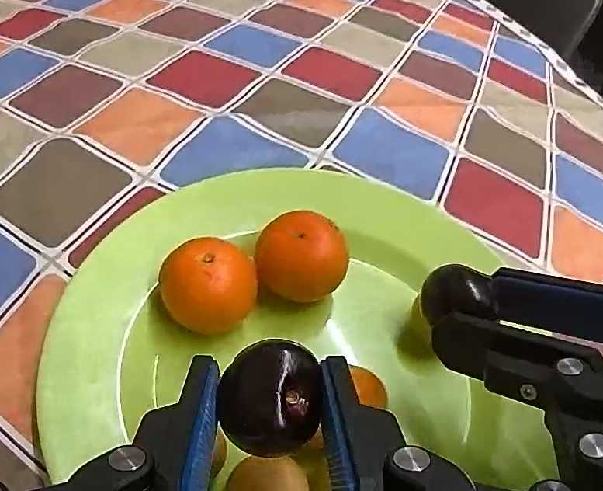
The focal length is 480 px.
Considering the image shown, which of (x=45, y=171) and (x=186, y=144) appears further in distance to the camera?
(x=186, y=144)

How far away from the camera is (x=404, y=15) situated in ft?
1.63

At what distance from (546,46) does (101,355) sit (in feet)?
1.99

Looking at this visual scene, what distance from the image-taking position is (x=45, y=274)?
0.21 meters

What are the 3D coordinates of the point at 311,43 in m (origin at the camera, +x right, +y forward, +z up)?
(0.011, 0.402, 0.180)

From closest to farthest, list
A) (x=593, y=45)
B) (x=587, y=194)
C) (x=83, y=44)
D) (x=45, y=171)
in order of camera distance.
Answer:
(x=45, y=171) < (x=587, y=194) < (x=83, y=44) < (x=593, y=45)

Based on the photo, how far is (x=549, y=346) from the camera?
4.34 inches

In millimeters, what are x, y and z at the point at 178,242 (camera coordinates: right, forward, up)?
(-56, 212, 2)

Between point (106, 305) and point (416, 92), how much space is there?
0.976 ft

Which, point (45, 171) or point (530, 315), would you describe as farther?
point (45, 171)

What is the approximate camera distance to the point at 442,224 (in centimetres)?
24.2

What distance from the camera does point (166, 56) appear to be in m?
0.35

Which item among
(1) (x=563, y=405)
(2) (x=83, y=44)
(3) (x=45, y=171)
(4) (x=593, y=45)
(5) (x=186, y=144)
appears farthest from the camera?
(4) (x=593, y=45)

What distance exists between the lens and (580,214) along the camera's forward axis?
1.002 feet

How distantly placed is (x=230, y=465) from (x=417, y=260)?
0.13 meters

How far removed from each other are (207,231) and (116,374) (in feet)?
0.27

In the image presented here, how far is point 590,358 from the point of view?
101 millimetres

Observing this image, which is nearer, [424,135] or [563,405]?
[563,405]

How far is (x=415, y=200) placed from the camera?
24.9 centimetres

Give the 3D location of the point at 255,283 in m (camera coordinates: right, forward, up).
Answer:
(-0.019, 0.195, -0.015)

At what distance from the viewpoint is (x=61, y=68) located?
13.01 inches

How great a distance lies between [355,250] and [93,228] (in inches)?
5.28

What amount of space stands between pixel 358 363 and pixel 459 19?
1.662 feet
